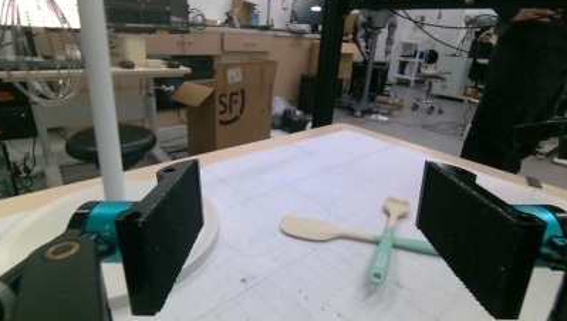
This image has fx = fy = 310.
Please estimate how far the point at column 530, row 88 lies from the point at column 44, row 182. Measure in feet.
7.3 ft.
Along the viewing direction, how far away is the point at column 60, row 246 in feet?
0.2 ft.
checking depth order, the point at column 530, row 88 or the point at column 294, row 81 nearer the camera?
The point at column 530, row 88.
What depth would a depth sensor at the camera report for the point at column 216, row 16 in feet?
10.5 ft.
nearer the camera? the point at column 478, row 77 or the point at column 212, row 114
The point at column 212, row 114.
What distance separates the point at column 44, row 182 from the camera in feet?
5.4 ft.
